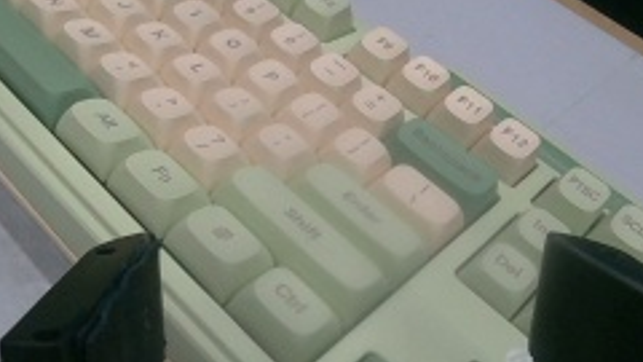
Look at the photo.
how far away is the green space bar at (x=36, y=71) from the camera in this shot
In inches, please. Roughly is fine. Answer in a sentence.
Relative to the camera, the green space bar at (x=36, y=71) sits at a depth of 6 inches.

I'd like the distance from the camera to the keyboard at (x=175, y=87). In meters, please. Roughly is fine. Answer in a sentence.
From the viewpoint of this photo, the keyboard at (x=175, y=87) is 0.18 meters away.

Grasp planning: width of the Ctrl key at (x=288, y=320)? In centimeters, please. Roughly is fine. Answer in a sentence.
The true width of the Ctrl key at (x=288, y=320) is 2 centimeters.

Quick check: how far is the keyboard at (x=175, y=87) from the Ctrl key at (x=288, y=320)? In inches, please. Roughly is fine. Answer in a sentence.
The direct distance between the keyboard at (x=175, y=87) and the Ctrl key at (x=288, y=320) works out to 3 inches.

